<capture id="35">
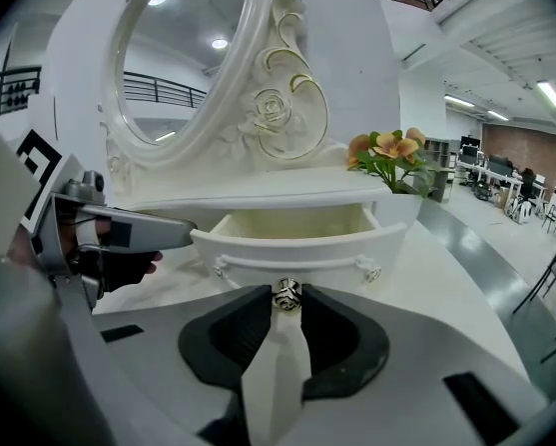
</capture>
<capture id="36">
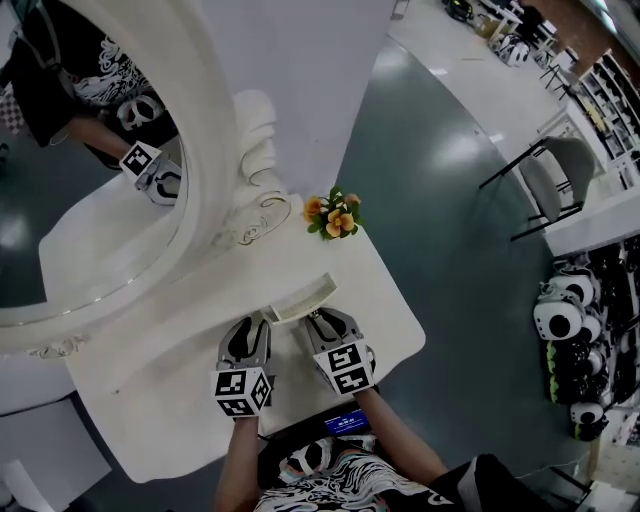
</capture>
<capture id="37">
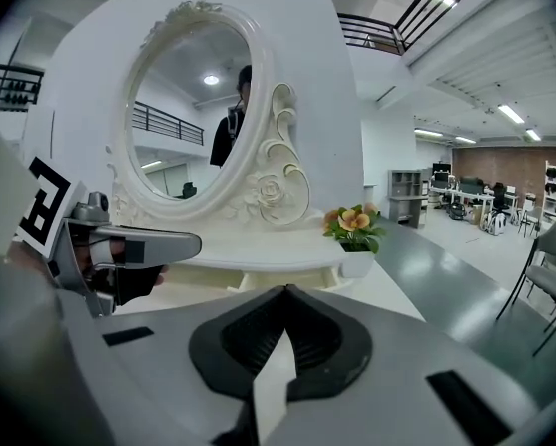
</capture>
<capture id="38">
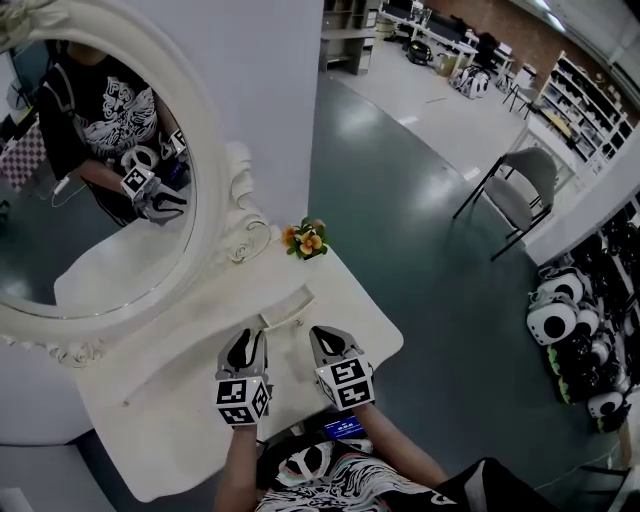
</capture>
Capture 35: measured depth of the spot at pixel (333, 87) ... 7.3in
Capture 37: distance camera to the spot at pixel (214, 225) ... 14.1in
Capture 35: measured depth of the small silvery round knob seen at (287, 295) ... 4.3in
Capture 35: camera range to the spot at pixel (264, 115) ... 7.4in
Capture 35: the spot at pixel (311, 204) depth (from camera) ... 4.8in
